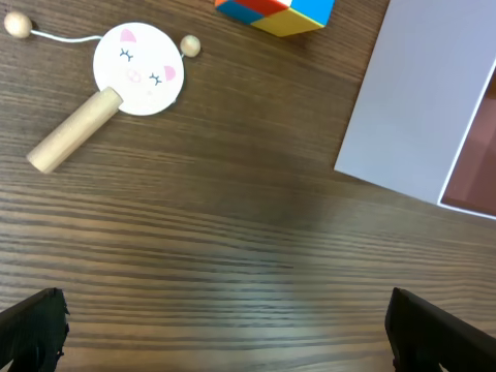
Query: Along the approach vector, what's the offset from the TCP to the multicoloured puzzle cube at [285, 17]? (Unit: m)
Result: Approx. 0.135 m
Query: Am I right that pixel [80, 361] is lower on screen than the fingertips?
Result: Yes
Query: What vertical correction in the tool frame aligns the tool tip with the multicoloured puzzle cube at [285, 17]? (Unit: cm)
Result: Up 7.5 cm
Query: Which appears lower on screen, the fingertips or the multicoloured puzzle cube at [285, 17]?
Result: The fingertips
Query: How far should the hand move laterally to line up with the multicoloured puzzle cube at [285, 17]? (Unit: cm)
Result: Right 3.2 cm
